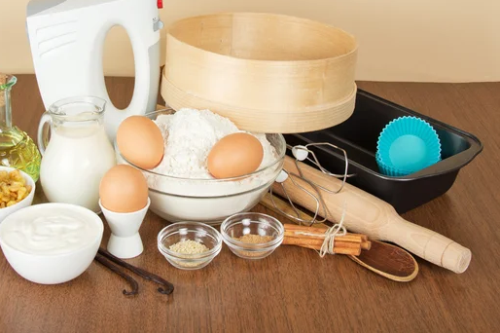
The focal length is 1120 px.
[INFO] camera-to-pixel x=198, y=263 distance: 107.9 centimetres.
[INFO] the glass milk jug at x=74, y=151 camera depth: 112.9 centimetres.
[INFO] 3D distance between the wooden rolling pin at x=373, y=218 and the glass bowl of flour at x=193, y=174: 18.8 centimetres.
[INFO] distance from camera to the wooden rolling pin at x=373, y=218: 112.7 centimetres.
